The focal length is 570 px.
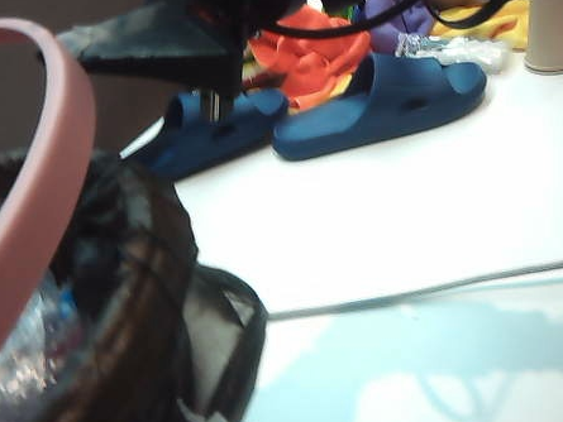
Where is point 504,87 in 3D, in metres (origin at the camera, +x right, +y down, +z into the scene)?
(0.286, -0.158, 0.738)

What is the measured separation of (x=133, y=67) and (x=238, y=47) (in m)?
0.050

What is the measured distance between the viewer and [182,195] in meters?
0.757

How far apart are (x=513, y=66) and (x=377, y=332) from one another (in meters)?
0.486

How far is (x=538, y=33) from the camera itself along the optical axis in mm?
717

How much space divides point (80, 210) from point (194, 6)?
0.348 feet

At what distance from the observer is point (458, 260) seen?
0.514 metres

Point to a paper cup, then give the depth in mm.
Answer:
(557,27), 700 mm

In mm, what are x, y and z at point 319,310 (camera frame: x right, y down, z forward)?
(34, 89, 514)

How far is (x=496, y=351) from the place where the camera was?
0.429 meters

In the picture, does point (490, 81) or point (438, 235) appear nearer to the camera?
point (438, 235)

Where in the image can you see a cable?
[470,281]

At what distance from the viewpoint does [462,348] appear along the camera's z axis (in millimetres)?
439

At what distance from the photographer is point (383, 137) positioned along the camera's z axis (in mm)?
712

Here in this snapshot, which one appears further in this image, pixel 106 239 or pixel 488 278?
pixel 488 278

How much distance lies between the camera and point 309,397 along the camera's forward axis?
444 millimetres

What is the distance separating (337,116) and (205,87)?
0.495m

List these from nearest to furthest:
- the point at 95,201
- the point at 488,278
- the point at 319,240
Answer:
the point at 95,201 → the point at 488,278 → the point at 319,240

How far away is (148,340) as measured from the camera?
0.536 feet
